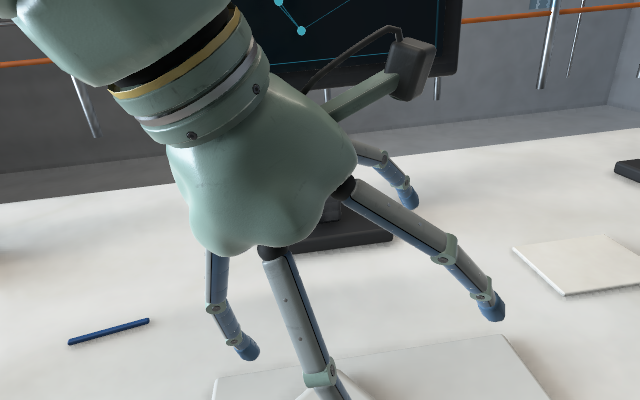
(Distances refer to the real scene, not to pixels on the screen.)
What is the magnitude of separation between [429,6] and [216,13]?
671 millimetres

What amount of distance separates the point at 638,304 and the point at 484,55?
4.403m

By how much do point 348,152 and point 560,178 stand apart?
46.89 inches

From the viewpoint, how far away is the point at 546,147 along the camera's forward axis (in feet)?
4.453

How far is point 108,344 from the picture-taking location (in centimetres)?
64.7

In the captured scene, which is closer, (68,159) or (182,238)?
(182,238)

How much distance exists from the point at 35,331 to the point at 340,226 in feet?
2.160

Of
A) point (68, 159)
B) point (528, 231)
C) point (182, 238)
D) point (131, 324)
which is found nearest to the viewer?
point (131, 324)

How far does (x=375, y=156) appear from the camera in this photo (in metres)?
0.254

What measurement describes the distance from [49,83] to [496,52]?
5140 mm

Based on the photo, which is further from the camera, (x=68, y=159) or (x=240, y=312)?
(x=68, y=159)

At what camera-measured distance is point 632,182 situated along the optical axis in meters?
1.042

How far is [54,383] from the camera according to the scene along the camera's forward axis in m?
0.581

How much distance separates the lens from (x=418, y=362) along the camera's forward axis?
1.752 ft

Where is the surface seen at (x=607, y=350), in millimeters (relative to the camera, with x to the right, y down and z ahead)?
(443, 232, 551)

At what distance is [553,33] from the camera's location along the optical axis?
7.113 feet

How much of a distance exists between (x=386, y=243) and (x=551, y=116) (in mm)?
4713

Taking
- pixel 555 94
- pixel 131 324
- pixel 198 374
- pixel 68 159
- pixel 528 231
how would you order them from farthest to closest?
1. pixel 555 94
2. pixel 68 159
3. pixel 528 231
4. pixel 131 324
5. pixel 198 374

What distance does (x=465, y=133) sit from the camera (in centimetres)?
417.0

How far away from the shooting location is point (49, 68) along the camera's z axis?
3.849 m

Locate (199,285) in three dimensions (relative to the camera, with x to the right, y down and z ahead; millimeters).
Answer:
(-263, 187, 779)

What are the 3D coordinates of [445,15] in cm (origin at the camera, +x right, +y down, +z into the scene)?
(23.9, -35.2, 68.1)
